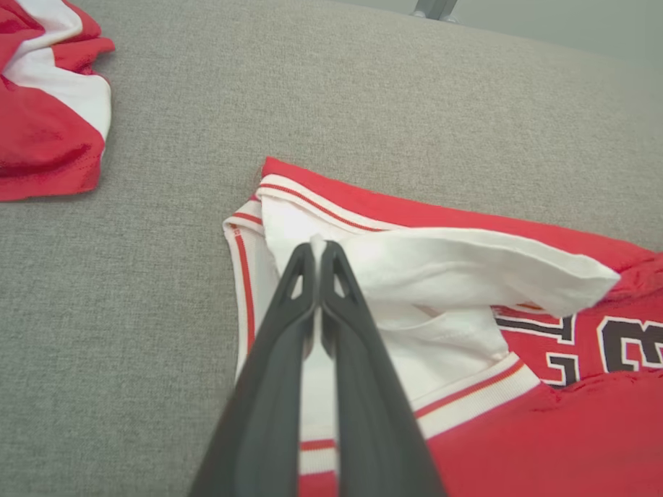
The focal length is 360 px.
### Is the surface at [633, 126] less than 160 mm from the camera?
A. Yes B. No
B.

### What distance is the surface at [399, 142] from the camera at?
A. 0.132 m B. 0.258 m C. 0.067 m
B.

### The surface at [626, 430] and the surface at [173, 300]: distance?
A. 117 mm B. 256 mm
B.

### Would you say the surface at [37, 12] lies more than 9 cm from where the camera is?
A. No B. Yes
B.

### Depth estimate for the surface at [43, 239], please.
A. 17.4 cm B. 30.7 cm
A.

